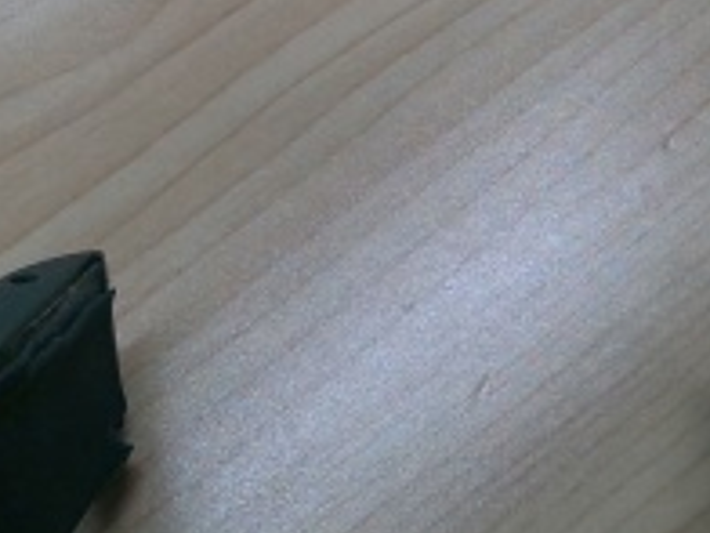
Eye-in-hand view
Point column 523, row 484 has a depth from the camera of 98 millimetres.
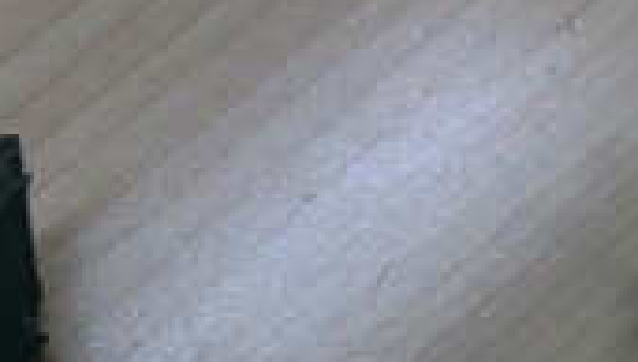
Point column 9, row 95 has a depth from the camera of 114 millimetres.
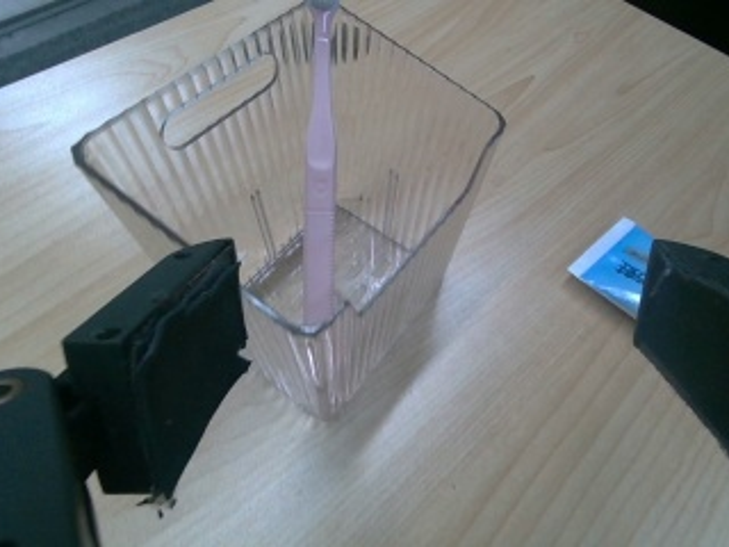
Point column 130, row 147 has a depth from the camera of 161 millimetres.
